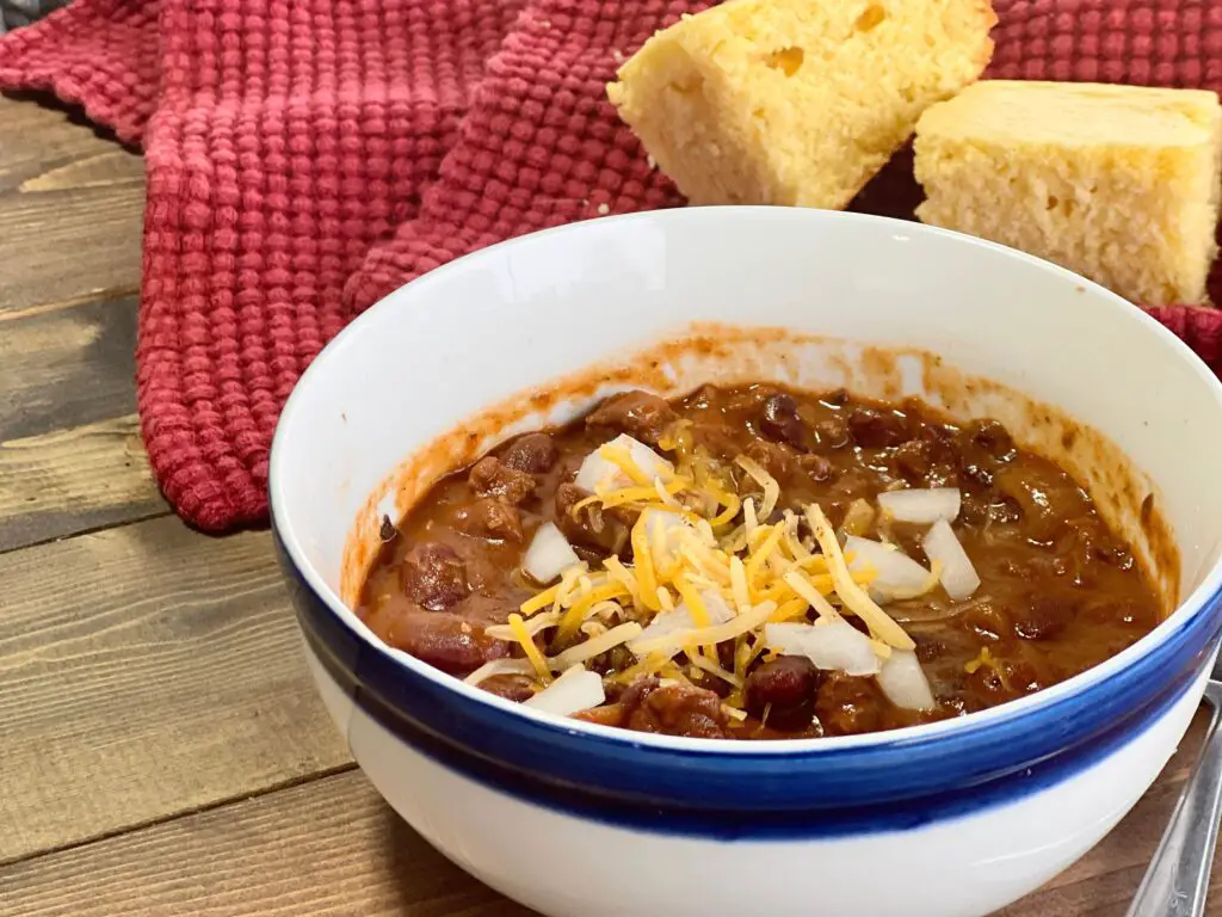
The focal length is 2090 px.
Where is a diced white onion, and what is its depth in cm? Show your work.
Position in the image: (825, 646)
Opposite edges: (764, 631), (877, 658)
Span in pixels = sqrt((877 - 764)^2 + (658 - 631)^2) = 116 px
True span ≈ 1.7 cm
Distance = focal length * true span / span in pixels = 2090 * 1.7 / 116 = 30.6 cm
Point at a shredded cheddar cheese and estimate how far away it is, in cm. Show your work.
Position in the image: (699, 576)
Opposite edges: (487, 631), (937, 568)
Span in pixels = sqrt((937 - 487)^2 + (631 - 568)^2) = 454 px
True span ≈ 7.0 cm
Distance = focal length * true span / span in pixels = 2090 * 7.0 / 454 = 32.2 cm
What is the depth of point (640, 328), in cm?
39.1
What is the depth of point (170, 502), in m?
0.41
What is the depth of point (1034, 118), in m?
0.42
